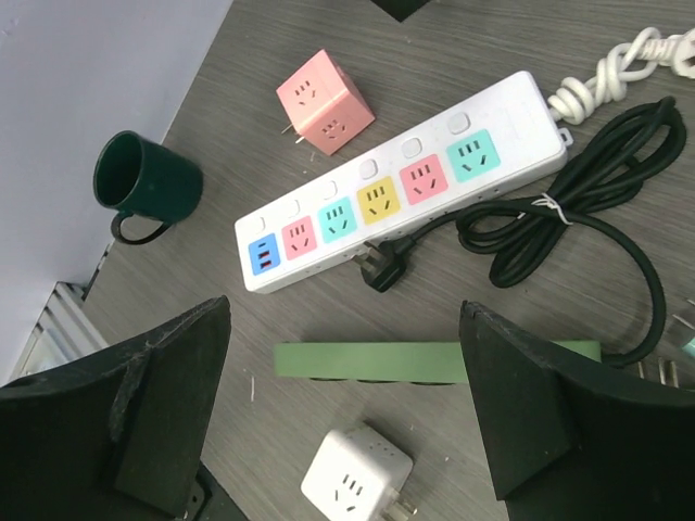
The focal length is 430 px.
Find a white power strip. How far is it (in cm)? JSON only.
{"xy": [493, 143], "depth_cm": 31.9}
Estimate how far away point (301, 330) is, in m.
0.409
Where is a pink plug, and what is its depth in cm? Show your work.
Pixel: (327, 109)
Opposite edges: (295, 73), (351, 138)
Span in the image = √((351 − 295)² + (138 − 73)²) = 86 px
True span ≈ 7.7 cm
Depth = focal length × true span / span in the image = 430 × 7.7 / 86 = 38.5 cm
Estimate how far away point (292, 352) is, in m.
0.351
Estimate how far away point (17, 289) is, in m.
0.590
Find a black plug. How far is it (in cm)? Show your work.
Pixel: (382, 265)
Opposite edges: (364, 278), (406, 236)
Span in the image = √((406 − 364)² + (278 − 236)²) = 59 px
True span ≈ 4.9 cm
Depth = focal length × true span / span in the image = 430 × 4.9 / 59 = 35.7 cm
